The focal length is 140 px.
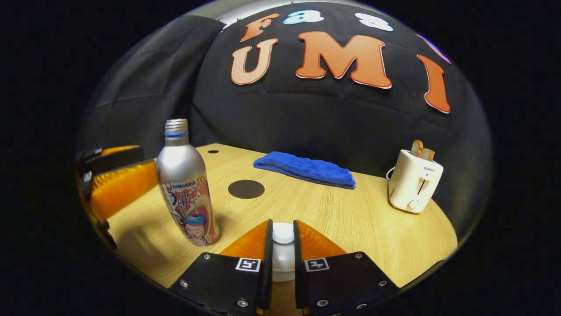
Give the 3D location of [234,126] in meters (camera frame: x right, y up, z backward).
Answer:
(-0.250, 0.209, -0.695)

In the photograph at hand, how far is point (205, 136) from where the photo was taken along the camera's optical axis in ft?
2.728

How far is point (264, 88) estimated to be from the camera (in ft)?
1.814

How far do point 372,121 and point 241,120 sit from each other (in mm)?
593

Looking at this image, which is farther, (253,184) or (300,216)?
(253,184)

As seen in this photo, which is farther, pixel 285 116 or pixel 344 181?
pixel 285 116

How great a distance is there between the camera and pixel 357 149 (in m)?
0.489

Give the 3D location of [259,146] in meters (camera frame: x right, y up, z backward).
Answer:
(-0.108, 0.081, -0.674)

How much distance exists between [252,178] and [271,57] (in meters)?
0.610

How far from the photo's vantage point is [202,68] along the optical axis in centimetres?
66.8

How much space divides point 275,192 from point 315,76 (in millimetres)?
498

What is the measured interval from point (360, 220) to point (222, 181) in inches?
15.35

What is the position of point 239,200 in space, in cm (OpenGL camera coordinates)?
(-10.1, -10.6, -31.1)

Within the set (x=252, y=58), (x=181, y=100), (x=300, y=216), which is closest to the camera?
(x=300, y=216)

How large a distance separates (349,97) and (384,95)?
0.460 feet

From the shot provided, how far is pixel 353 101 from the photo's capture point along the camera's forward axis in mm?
423

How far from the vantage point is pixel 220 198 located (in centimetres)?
30.5

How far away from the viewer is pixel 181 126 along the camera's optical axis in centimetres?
11.8

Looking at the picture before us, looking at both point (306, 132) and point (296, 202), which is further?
point (306, 132)

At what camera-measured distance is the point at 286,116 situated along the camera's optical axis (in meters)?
0.560

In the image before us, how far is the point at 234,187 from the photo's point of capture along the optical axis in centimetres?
36.3

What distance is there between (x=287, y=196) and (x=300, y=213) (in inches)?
2.82

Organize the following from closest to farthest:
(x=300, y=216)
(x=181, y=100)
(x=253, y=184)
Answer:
(x=300, y=216)
(x=253, y=184)
(x=181, y=100)
